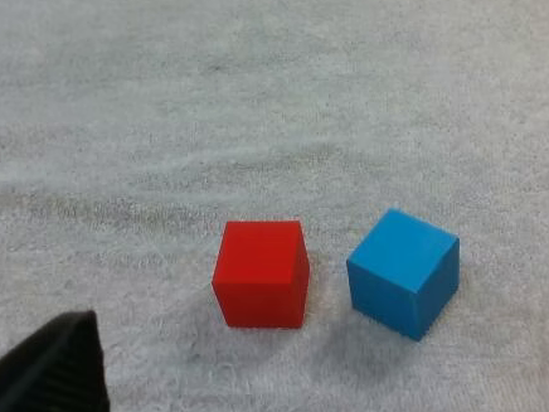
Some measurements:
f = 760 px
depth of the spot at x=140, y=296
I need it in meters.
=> 0.417 meters
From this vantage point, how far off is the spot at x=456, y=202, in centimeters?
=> 42.9 centimeters
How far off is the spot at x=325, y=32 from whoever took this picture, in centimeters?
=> 56.0 centimeters
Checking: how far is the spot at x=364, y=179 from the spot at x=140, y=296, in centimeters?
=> 14.5 centimeters
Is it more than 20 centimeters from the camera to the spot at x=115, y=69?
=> Yes
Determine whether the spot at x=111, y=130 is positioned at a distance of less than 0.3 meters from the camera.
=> No
